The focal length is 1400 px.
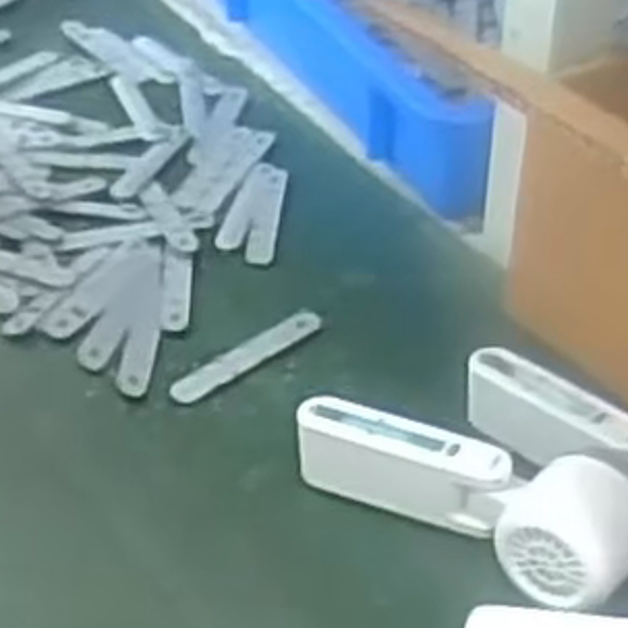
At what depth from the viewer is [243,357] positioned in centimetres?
74.0

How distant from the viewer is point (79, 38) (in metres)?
1.028

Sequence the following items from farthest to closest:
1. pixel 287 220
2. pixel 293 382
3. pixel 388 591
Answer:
pixel 287 220 > pixel 293 382 > pixel 388 591

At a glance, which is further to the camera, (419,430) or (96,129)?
(96,129)

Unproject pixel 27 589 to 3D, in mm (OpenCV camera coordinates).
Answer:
(-122, 119, 608)

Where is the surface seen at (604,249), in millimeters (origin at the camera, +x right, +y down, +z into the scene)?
(135, -30, 650)

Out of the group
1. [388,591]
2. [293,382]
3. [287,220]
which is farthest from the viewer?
[287,220]

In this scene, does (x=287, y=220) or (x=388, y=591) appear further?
(x=287, y=220)

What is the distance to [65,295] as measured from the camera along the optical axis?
0.769m

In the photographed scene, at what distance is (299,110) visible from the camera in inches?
37.30

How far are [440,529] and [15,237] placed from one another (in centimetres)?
31.5

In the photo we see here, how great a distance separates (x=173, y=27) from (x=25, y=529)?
1.671 ft

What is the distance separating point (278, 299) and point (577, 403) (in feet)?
0.653

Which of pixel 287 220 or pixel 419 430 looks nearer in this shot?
pixel 419 430

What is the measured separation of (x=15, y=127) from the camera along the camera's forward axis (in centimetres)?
91.1

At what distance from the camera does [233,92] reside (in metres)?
0.966

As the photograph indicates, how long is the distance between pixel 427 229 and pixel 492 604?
0.301 metres

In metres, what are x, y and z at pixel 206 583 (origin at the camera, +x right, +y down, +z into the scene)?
(-0.047, 0.118, 0.613)

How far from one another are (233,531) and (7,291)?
211 mm

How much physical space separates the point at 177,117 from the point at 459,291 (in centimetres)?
26.4

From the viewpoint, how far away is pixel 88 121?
92.9 cm

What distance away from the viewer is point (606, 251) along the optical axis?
0.650 metres

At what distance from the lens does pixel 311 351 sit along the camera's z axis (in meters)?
0.745
